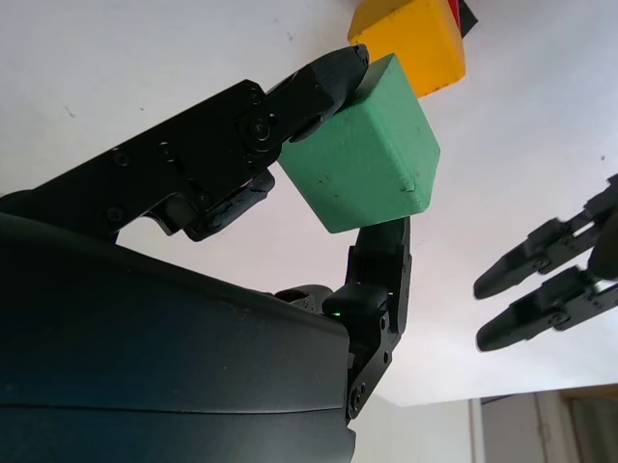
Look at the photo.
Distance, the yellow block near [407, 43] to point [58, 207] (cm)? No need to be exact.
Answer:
17 cm.
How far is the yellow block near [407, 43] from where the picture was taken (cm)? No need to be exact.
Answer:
18 cm.
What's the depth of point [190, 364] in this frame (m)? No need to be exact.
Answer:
0.06 m.
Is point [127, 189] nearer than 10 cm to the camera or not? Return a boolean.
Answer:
True
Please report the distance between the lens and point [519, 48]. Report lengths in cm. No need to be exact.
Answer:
27 cm.
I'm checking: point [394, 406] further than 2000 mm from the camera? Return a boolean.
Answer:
False
